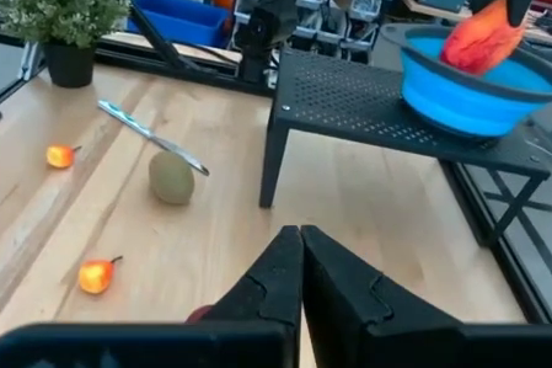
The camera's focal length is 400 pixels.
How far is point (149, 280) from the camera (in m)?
0.398
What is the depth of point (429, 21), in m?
2.131
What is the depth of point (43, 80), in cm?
65.5
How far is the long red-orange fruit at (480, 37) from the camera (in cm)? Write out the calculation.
Real size ≈ 6.1 cm
Endpoints: (466, 18), (498, 61)
Size in the image = sqrt((498 - 466)^2 + (61 - 18)^2) = 54 px
Distance from the camera = focal length * real size / size in the image = 400 * 6.1 / 54 = 45.2 cm
